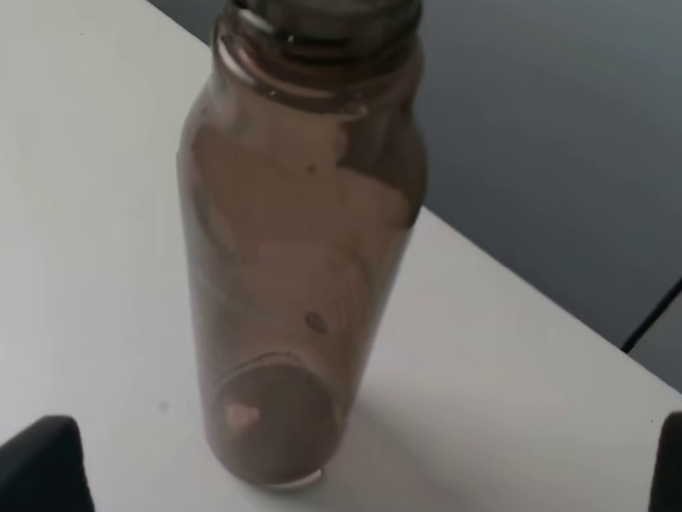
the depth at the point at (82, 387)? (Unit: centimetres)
33.8
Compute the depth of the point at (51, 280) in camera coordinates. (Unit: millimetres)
365
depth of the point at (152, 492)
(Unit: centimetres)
31.8
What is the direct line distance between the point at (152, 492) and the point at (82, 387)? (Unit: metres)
0.058
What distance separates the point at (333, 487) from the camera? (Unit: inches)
12.9
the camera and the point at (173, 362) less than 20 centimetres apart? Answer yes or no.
No
